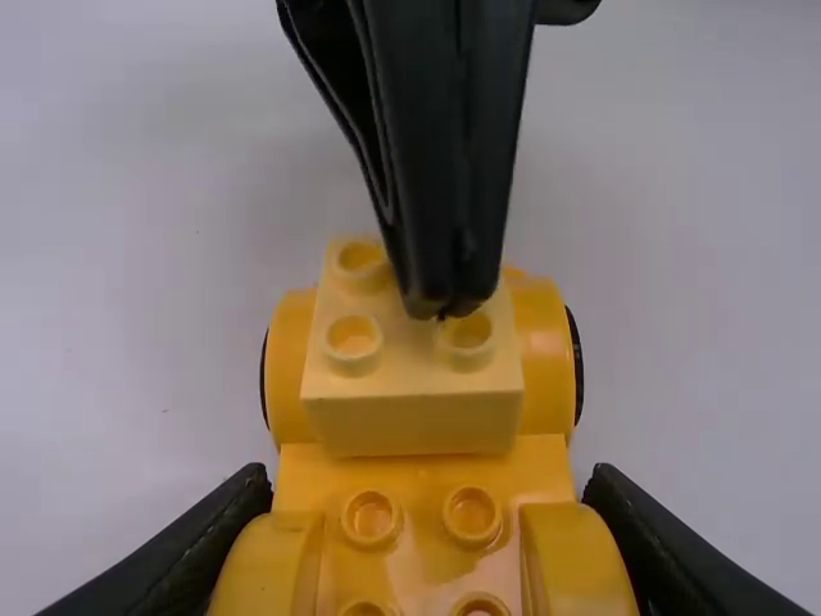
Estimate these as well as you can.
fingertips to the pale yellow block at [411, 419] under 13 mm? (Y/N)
N
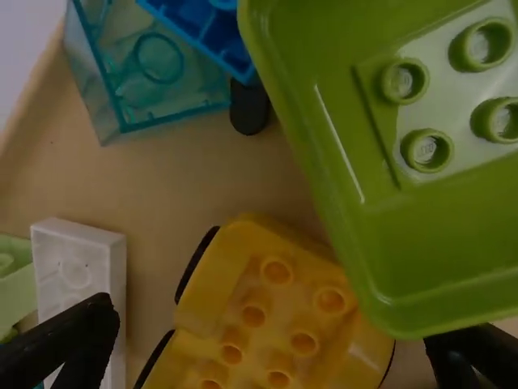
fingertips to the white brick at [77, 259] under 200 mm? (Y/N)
Y
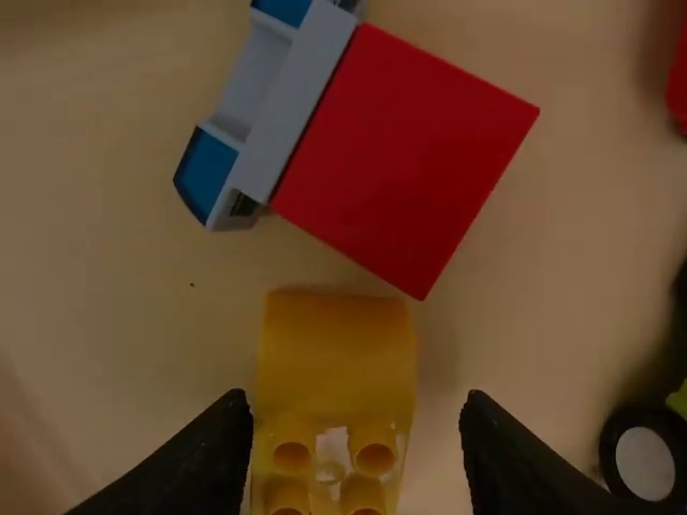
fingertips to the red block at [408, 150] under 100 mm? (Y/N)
Y
